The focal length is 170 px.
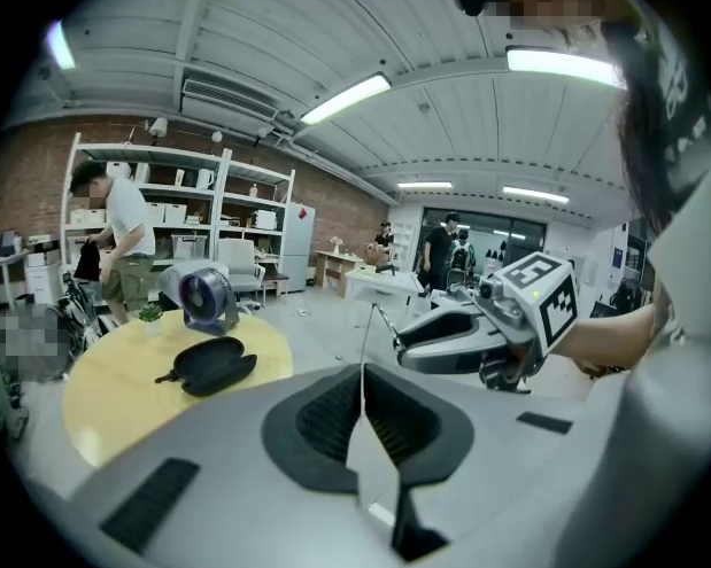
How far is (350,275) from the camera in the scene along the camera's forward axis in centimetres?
132.0

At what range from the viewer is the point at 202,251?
1.680 metres

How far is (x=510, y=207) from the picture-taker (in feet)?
10.787

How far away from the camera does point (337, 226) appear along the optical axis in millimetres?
3990

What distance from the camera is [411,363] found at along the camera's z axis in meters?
0.145

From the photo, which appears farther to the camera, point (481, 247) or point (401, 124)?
point (481, 247)

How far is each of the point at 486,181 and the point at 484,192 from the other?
60.2 cm

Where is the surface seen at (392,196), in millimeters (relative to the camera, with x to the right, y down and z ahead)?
(1131, -2718, 4951)

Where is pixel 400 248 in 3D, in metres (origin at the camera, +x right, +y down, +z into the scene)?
(1.361, -1.086, 5.094)

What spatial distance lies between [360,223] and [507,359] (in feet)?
15.584

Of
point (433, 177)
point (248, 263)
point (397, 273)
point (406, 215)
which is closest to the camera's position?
point (397, 273)

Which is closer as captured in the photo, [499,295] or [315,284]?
[499,295]

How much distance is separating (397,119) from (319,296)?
3021 mm

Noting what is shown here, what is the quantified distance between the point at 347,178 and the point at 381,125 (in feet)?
5.310

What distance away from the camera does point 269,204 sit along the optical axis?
222.0cm

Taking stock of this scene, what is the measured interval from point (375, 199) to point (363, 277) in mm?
4221

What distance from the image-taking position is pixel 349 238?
14.461 feet

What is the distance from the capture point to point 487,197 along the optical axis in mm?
3552

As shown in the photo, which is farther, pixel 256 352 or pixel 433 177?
pixel 433 177

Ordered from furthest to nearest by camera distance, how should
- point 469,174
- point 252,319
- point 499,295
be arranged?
point 469,174 → point 252,319 → point 499,295

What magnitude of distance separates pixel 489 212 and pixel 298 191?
4699 mm

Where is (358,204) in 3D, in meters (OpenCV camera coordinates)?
(0.083, -2.102, 4.327)

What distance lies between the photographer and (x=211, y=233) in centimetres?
170.5
